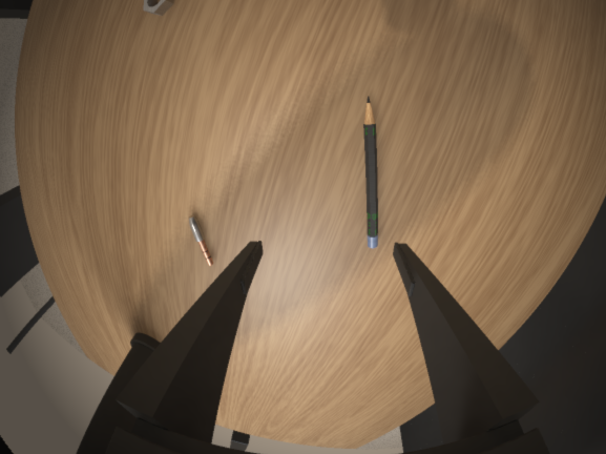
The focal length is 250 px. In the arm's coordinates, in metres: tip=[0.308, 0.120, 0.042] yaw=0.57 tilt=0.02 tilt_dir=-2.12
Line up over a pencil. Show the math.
Pencil: pixel (371, 177)
Going straight down, the gripper lands at: (330, 201)
Error right in the picture ≈ 0.031 m
Error up in the picture ≈ 0.024 m
Picture right, in the arm's axes = (cos(yaw), sin(yaw)) = (cos(0.57), sin(0.57)) = (0.842, 0.540)
Picture up, in the arm's axes = (-sin(yaw), cos(yaw)) = (-0.540, 0.842)
Move = error right × picture right + error up × picture up = 0.031 × (0.842, 0.540) + 0.024 × (-0.540, 0.842) = (0.013, 0.037) m
Goal = tip + move = (0.308, 0.120) + (0.013, 0.037) = (0.321, 0.157) m
Length of the move = √(0.013² + 0.037²) = 0.039 m
Lined up to begin with (within 0.02 m)? 0.039 ≥ 0.02, so no
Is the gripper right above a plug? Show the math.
Plug: pixel (200, 238)
Going straight down, the gripper lands at: (330, 201)
Error right in the picture ≈ -0.124 m
Error up in the picture ≈ -0.037 m
Picture right, in the arm's axes = (cos(yaw), sin(yaw)) = (cos(0.57), sin(0.57)) = (0.842, 0.540)
Picture up, in the arm's axes = (-sin(yaw), cos(yaw)) = (-0.540, 0.842)
Move = error right × picture right + error up × picture up = -0.124 × (0.842, 0.540) + (-0.037) × (-0.540, 0.842) = (-0.084, -0.098) m
Goal = tip + move = (0.308, 0.120) + (-0.084, -0.098) = (0.224, 0.022) m
Length of the move = √((-0.084)² + (-0.098)²) = 0.129 m
Lined up (within 0.02 m)? 0.129 ≥ 0.02, so no
